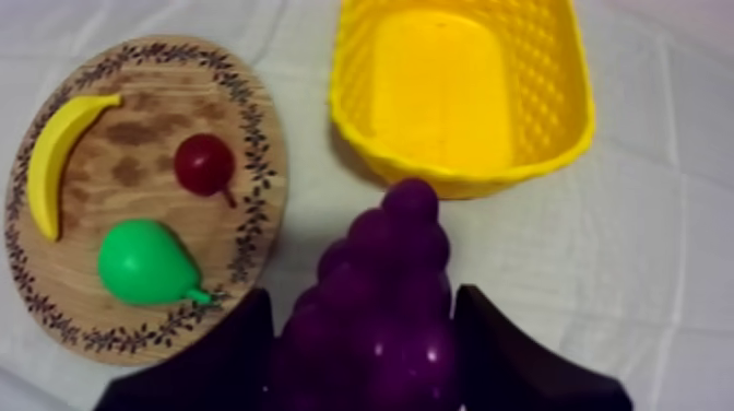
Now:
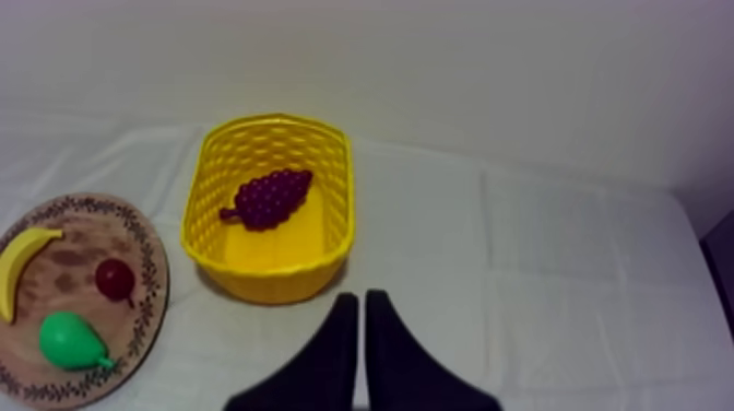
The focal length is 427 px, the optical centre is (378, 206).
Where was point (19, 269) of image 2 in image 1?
[61, 159]
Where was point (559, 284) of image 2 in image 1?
out of view
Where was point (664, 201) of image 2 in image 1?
out of view
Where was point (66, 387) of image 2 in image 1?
[141, 332]
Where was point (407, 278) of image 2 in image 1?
[610, 172]
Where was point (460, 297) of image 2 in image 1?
[662, 206]
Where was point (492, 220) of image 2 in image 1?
[690, 109]
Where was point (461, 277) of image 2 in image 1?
[664, 179]
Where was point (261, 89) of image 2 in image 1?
out of view
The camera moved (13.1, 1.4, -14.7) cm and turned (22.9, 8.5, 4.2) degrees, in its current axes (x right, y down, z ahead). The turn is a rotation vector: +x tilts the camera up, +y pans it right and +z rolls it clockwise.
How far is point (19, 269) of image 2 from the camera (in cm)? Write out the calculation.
Match in image 1: (61, 159)
Lens distortion: too large to triangulate
Estimated depth ≈ 40.5 cm
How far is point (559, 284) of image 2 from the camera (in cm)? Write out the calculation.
Match in image 1: out of view, so can't triangulate
Estimated depth ≈ 54.6 cm
